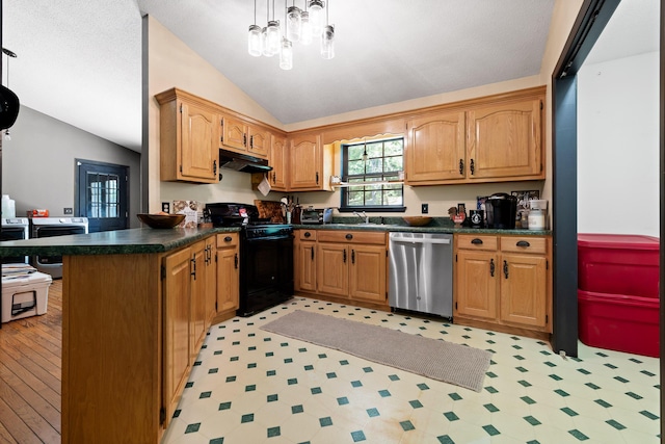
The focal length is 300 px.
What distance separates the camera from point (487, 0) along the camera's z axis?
7.61ft

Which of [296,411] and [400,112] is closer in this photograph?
[296,411]

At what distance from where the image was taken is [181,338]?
1614 mm

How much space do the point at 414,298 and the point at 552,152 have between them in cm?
172

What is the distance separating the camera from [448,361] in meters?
2.10

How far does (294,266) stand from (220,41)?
8.55 feet

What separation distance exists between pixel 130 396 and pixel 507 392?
1.94 metres

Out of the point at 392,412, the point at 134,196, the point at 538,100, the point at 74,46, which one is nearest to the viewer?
the point at 392,412

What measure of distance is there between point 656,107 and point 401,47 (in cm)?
223

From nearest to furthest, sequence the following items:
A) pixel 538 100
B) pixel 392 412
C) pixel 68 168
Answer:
pixel 392 412 < pixel 538 100 < pixel 68 168

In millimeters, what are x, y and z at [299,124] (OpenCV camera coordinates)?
(-483, -1440, 4398)

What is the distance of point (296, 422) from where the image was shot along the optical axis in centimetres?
149

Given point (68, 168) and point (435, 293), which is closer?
point (435, 293)

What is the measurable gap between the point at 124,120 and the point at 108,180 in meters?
1.75

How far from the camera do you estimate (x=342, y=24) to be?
276 centimetres

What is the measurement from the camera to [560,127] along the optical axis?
2186mm

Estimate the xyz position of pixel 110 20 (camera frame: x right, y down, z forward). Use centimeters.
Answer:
(-216, -196, 291)

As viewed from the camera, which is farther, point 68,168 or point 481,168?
point 68,168

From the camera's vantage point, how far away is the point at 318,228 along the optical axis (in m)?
3.52

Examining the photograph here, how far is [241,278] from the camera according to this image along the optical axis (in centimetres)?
303

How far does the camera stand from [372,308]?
3295 millimetres

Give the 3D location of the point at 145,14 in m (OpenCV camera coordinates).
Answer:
(-1.83, -2.03, 2.92)

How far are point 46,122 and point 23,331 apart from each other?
4.30m
